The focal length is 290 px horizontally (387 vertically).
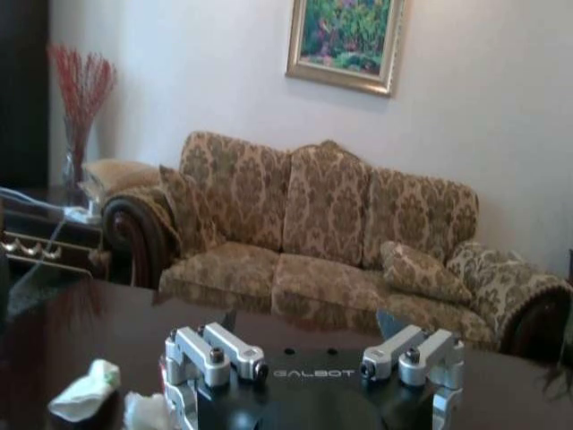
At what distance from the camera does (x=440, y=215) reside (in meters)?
1.763

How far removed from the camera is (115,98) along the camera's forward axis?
2.086 metres

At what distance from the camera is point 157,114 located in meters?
2.087

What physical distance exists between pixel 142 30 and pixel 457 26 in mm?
2174

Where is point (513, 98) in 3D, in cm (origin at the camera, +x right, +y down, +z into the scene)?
(155.1, -61.5, 200.1)

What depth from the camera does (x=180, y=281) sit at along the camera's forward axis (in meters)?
1.250

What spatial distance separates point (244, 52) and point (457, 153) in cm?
158.9

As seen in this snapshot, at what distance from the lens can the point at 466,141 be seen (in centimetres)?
203.8

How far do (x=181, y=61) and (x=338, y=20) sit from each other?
1117 mm

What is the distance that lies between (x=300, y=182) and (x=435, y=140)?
101.6cm

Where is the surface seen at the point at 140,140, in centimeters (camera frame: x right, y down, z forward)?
(-107.6, -42.2, 210.2)

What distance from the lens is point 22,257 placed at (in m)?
1.402

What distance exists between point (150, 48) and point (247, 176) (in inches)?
40.49

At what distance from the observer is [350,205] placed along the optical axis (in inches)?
71.01

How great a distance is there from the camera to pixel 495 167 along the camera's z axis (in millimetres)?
2034

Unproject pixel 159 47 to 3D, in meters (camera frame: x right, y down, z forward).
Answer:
(-0.909, -0.902, 2.047)

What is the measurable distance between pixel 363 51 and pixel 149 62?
1.503m

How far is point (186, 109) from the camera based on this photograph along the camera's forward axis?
81.86 inches
